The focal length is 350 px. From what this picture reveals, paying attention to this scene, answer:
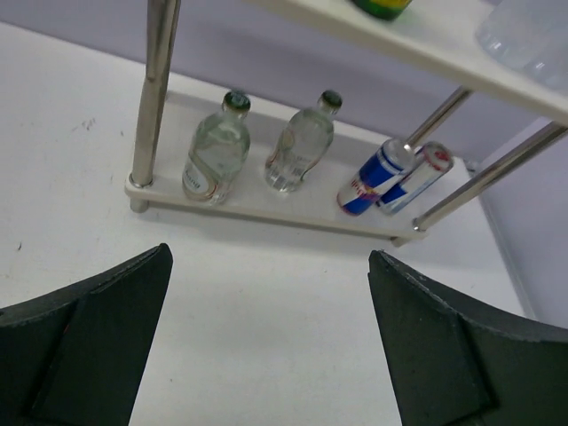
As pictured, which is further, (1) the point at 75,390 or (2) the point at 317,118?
(2) the point at 317,118

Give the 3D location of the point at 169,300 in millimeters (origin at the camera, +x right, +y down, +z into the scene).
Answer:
(-148, 111, 450)

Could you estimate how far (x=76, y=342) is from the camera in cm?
8.3

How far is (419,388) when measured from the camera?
3.74 inches

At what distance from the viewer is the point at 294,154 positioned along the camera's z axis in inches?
18.05

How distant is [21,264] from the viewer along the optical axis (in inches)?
15.95

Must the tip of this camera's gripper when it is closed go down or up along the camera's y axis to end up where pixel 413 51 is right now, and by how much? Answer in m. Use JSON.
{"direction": "up", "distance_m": 0.157}

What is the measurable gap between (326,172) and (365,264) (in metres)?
0.174

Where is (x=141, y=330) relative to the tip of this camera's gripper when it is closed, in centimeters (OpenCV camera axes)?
(-4.3, 2.3, -2.9)

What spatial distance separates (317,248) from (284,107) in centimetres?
32.4

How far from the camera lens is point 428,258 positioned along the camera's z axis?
26.57 inches

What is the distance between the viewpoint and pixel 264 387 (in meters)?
0.442

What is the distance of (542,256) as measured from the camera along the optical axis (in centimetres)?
77.3

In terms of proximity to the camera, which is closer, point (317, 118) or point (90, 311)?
point (90, 311)

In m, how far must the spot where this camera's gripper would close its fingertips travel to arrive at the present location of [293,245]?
0.421

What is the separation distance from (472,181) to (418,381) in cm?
49.4

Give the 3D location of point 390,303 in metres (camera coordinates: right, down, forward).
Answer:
(0.038, 0.031, 0.122)

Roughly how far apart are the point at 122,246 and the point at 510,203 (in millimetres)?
884

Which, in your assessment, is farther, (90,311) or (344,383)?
(344,383)

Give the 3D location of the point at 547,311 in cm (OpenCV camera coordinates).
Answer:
(57.6, 21.1, 74.8)

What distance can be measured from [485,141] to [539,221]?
23.4cm

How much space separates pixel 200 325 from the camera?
450 mm

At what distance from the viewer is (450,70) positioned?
0.312m

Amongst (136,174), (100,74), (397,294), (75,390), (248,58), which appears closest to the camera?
(75,390)

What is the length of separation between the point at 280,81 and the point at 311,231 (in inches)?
12.29

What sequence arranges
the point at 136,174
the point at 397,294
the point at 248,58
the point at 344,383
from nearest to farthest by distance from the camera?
1. the point at 397,294
2. the point at 136,174
3. the point at 344,383
4. the point at 248,58

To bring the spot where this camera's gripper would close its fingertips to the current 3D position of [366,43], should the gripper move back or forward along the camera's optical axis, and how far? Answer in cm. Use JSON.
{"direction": "forward", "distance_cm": 13.4}
